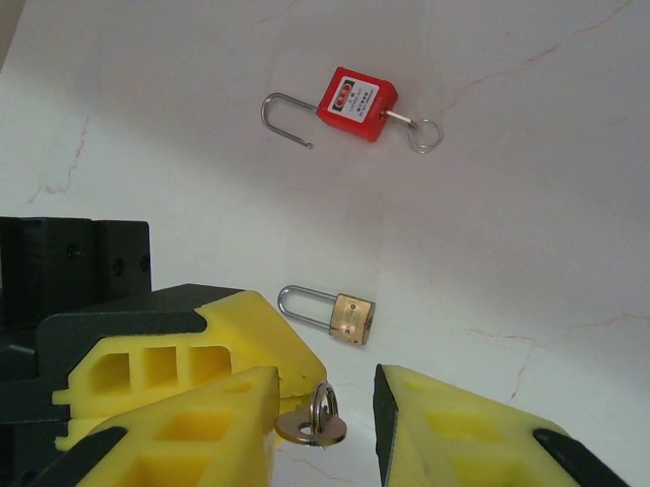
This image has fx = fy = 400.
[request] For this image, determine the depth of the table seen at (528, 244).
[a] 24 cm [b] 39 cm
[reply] a
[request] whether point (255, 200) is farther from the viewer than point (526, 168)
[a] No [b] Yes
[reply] b
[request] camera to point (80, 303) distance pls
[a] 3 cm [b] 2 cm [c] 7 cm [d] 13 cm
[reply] d
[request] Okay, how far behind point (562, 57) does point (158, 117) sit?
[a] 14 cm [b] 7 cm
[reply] a
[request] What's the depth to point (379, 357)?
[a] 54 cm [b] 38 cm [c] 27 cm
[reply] c
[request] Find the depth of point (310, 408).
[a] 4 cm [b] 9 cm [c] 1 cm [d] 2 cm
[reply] b
